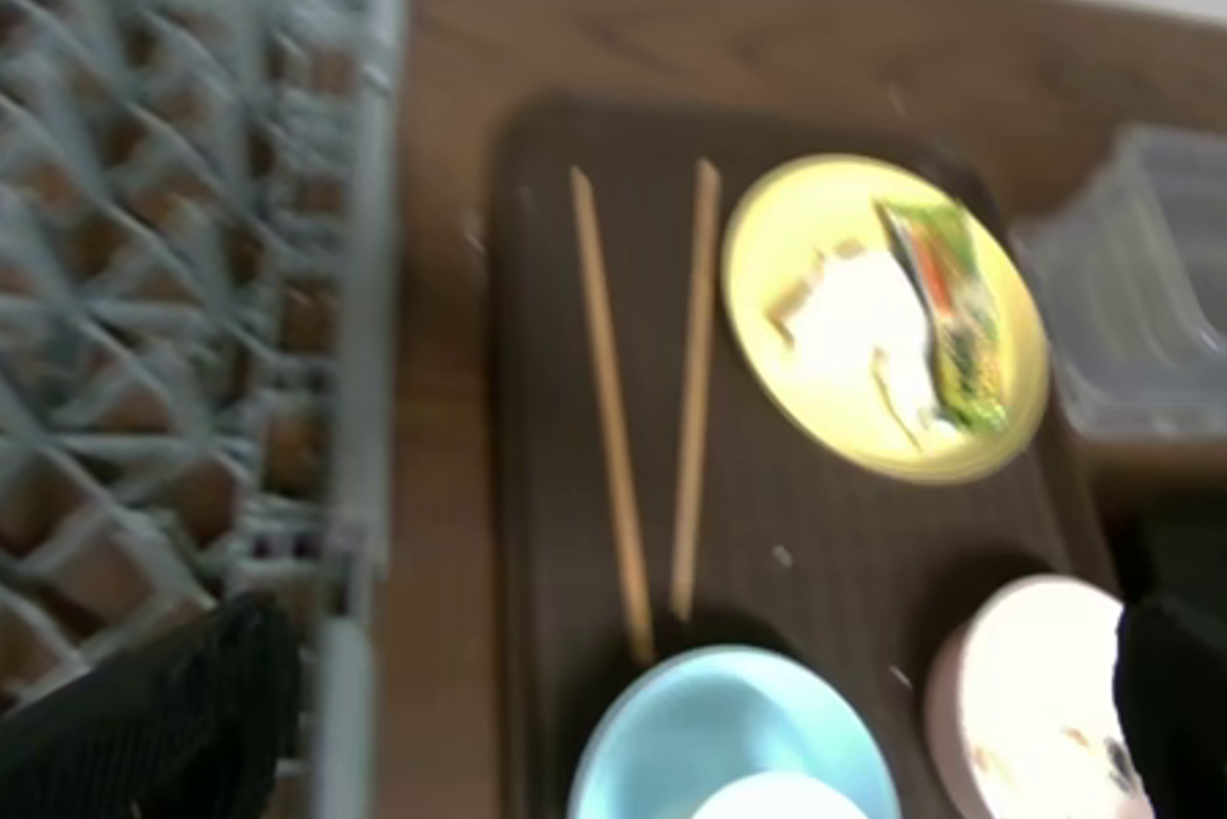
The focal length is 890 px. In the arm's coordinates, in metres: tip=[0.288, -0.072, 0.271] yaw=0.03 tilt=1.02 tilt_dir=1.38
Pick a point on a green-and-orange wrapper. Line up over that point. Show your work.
Green-and-orange wrapper: pixel (949, 324)
Going straight down, the gripper lands at: (444, 784)
Offset right in the picture ≈ 0.229 m
Offset up in the picture ≈ 0.225 m
Picture right, in the arm's axes = (cos(yaw), sin(yaw)) = (cos(0.03), sin(0.03)) = (1.000, 0.030)
Picture up, in the arm's axes = (-sin(yaw), cos(yaw)) = (-0.030, 1.000)
Move = offset right · picture right + offset up · picture up = 0.229 · (1.000, 0.030) + 0.225 · (-0.030, 1.000) = (0.222, 0.232) m
Goal = tip + move = (0.288, -0.072) + (0.222, 0.232) = (0.510, 0.160) m
Distance to move = √(0.222² + 0.232²) = 0.321 m
Lined up already (within 0.02 m)? 0.321 ≥ 0.02, so no
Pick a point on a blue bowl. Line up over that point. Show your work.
Blue bowl: pixel (694, 713)
Going straight down, the gripper lands at: (444, 784)
Offset right in the picture ≈ 0.089 m
Offset up in the picture ≈ 0.026 m
Picture right, in the arm's axes = (cos(yaw), sin(yaw)) = (cos(0.03), sin(0.03)) = (1.000, 0.030)
Picture up, in the arm's axes = (-sin(yaw), cos(yaw)) = (-0.030, 1.000)
Move = offset right · picture right + offset up · picture up = 0.089 · (1.000, 0.030) + 0.026 · (-0.030, 1.000) = (0.088, 0.029) m
Goal = tip + move = (0.288, -0.072) + (0.088, 0.029) = (0.376, -0.043) m
Distance to move = √(0.088² + 0.029²) = 0.093 m
Lined up already (within 0.02 m)? 0.093 ≥ 0.02, so no
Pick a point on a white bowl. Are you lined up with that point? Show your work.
White bowl: pixel (1033, 699)
Going straight down, the gripper lands at: (444, 784)
Offset right in the picture ≈ 0.252 m
Offset up in the picture ≈ 0.039 m
Picture right, in the arm's axes = (cos(yaw), sin(yaw)) = (cos(0.03), sin(0.03)) = (1.000, 0.030)
Picture up, in the arm's axes = (-sin(yaw), cos(yaw)) = (-0.030, 1.000)
Move = offset right · picture right + offset up · picture up = 0.252 · (1.000, 0.030) + 0.039 · (-0.030, 1.000) = (0.251, 0.047) m
Goal = tip + move = (0.288, -0.072) + (0.251, 0.047) = (0.539, -0.025) m
Distance to move = √(0.251² + 0.047²) = 0.255 m
Lined up (within 0.02 m)? 0.255 ≥ 0.02, so no
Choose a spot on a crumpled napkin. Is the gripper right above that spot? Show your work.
Crumpled napkin: pixel (847, 330)
Going straight down, the gripper lands at: (444, 784)
Offset right in the picture ≈ 0.176 m
Offset up in the picture ≈ 0.219 m
Picture right, in the arm's axes = (cos(yaw), sin(yaw)) = (cos(0.03), sin(0.03)) = (1.000, 0.030)
Picture up, in the arm's axes = (-sin(yaw), cos(yaw)) = (-0.030, 1.000)
Move = offset right · picture right + offset up · picture up = 0.176 · (1.000, 0.030) + 0.219 · (-0.030, 1.000) = (0.169, 0.224) m
Goal = tip + move = (0.288, -0.072) + (0.169, 0.224) = (0.457, 0.152) m
Distance to move = √(0.169² + 0.224²) = 0.281 m
Lined up (within 0.02 m)? 0.281 ≥ 0.02, so no
